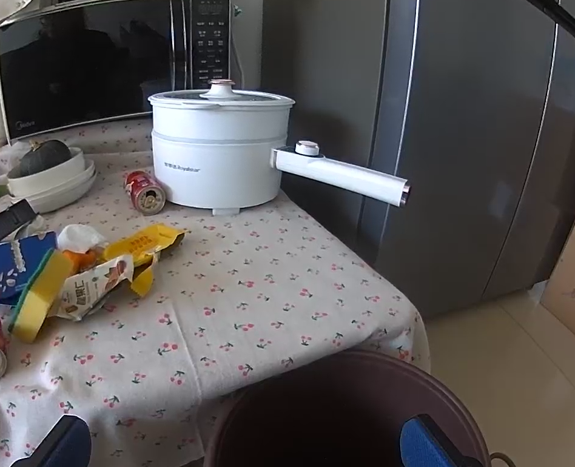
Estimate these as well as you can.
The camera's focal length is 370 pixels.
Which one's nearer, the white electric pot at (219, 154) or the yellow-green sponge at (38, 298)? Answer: the yellow-green sponge
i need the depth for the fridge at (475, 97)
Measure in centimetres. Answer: about 55.9 centimetres
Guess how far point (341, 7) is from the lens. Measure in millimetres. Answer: about 606 millimetres
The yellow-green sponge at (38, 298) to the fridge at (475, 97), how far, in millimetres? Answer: about 676 millimetres
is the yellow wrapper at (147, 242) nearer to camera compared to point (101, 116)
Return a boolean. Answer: true
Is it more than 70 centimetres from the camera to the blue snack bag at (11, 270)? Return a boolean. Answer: false
